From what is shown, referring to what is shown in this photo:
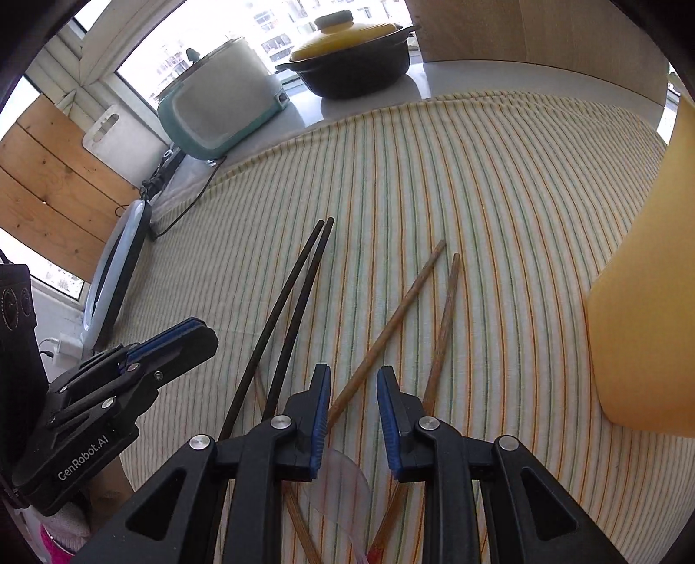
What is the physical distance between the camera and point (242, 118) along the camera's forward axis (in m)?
0.292

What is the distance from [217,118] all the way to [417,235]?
0.324 metres

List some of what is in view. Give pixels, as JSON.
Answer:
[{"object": "clear plastic spoon", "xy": [343, 486]}]

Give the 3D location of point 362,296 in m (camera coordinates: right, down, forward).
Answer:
(0.008, -0.003, 0.161)

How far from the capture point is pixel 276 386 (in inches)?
5.97

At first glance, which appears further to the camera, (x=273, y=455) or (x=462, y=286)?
(x=462, y=286)

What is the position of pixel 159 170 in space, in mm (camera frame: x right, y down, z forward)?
(-369, -256, 375)

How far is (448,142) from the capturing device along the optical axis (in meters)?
0.183

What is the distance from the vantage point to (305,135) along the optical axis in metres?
0.245

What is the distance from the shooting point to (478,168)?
0.165 m

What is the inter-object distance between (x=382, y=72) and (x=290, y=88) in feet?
0.734

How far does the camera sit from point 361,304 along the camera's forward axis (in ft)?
0.524

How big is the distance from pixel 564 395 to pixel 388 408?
10.0cm

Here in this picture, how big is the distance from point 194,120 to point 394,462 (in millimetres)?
405

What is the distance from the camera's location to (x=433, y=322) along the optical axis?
0.141 meters

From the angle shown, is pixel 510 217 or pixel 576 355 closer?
pixel 576 355

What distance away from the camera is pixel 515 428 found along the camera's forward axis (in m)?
0.105

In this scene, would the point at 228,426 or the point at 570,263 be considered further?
the point at 228,426
